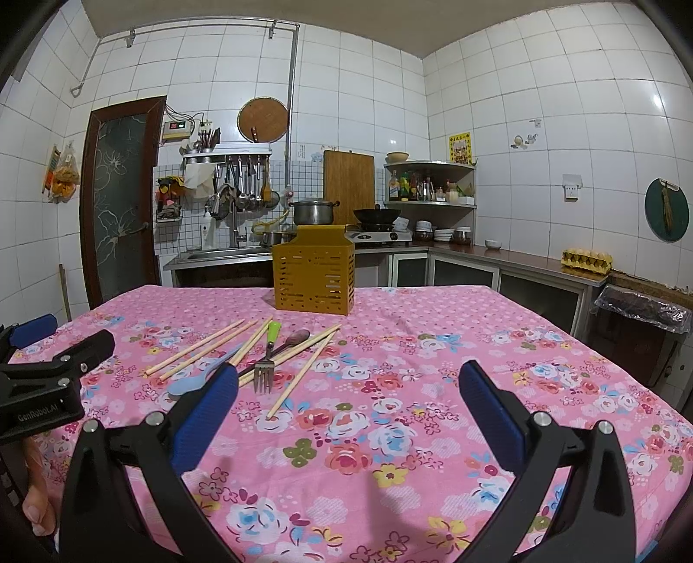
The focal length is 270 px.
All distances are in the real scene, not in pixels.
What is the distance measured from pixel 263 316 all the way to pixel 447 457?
0.392m

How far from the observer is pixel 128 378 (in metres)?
0.238

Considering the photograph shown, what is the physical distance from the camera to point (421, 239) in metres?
2.091

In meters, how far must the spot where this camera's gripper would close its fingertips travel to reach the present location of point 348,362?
0.210

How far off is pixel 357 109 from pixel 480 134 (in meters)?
1.001

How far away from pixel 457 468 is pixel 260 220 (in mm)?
1754

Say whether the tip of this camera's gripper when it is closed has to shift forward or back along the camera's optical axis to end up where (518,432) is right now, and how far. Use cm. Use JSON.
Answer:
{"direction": "back", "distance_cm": 7.2}

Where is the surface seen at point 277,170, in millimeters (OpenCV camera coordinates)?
(-476, -779, 1666)

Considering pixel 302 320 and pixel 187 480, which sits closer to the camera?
pixel 187 480

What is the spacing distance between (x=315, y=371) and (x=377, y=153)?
2.069 meters

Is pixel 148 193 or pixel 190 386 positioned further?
pixel 148 193

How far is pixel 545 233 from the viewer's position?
1.376m

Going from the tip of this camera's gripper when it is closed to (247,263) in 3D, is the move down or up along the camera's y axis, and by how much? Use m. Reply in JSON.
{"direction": "up", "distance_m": 0.140}

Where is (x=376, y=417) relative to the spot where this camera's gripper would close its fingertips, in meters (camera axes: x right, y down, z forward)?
(0.026, 0.088, 0.098)

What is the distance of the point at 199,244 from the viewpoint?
1549 millimetres

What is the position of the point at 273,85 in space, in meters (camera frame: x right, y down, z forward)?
(-0.537, -1.441, 1.489)

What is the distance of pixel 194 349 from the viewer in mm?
337

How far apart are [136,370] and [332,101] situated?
212.1 cm

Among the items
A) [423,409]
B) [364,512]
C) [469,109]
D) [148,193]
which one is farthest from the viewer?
[469,109]

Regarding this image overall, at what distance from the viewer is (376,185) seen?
204.2 centimetres

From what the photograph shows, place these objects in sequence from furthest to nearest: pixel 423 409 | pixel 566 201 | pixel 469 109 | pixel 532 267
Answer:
pixel 469 109 → pixel 566 201 → pixel 532 267 → pixel 423 409

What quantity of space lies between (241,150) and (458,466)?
1.799 metres

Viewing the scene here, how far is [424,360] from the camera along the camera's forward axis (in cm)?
32.8

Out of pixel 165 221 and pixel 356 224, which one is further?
pixel 356 224

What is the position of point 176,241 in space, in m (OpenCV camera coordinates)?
(-1.118, -0.285, 1.478)

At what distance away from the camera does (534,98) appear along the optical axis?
1.161 meters

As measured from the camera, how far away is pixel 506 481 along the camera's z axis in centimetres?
13.1
